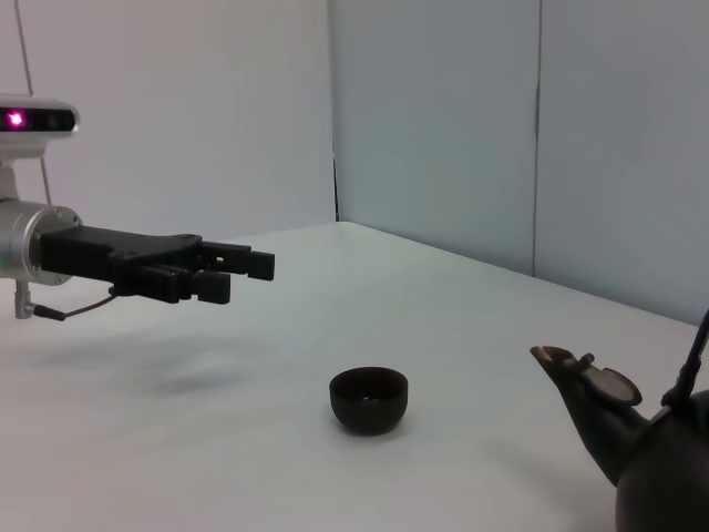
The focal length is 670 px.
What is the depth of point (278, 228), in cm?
98.0
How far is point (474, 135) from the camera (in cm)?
76.3
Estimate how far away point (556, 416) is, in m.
0.441
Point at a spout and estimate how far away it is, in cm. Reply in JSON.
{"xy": [599, 396], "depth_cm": 25.5}
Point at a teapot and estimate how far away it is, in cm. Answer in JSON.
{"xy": [654, 459], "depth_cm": 23.6}
